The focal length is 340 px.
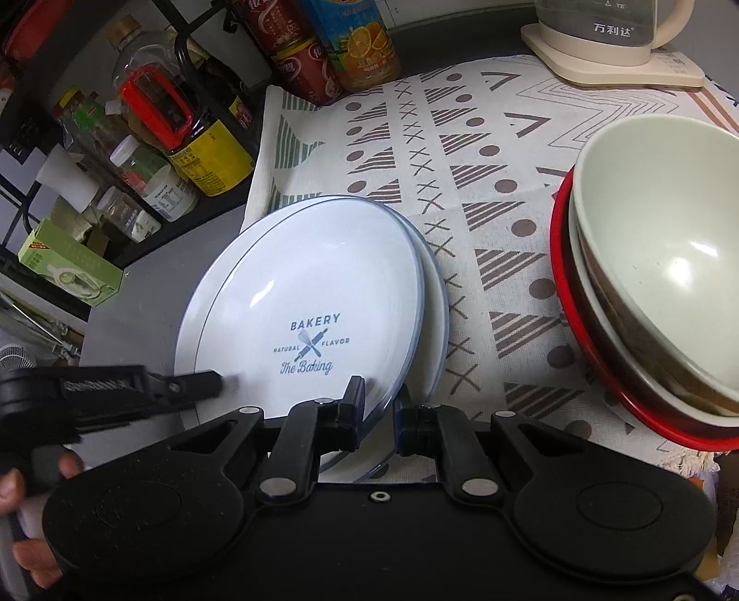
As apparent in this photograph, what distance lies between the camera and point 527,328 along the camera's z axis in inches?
7.60

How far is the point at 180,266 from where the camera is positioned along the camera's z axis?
35.0 cm

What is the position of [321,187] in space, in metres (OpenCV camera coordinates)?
(-0.055, -0.111, 0.306)

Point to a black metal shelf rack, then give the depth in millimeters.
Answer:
(214, 210), 348 millimeters

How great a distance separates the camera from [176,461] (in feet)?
0.188

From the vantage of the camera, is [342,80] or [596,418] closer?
[596,418]

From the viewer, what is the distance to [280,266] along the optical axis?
21.4 centimetres

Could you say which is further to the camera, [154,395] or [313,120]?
[313,120]

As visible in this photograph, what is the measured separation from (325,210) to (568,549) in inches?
7.81

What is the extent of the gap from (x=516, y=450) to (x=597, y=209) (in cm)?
11.1

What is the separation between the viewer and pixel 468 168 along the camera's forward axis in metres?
0.259

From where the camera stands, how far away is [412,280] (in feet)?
0.500

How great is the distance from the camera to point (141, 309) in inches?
13.83

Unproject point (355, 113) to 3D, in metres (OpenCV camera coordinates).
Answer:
(-0.028, -0.216, 0.344)

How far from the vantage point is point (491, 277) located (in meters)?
0.214

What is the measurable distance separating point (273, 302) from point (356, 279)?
0.062m

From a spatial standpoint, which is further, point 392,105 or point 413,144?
point 392,105
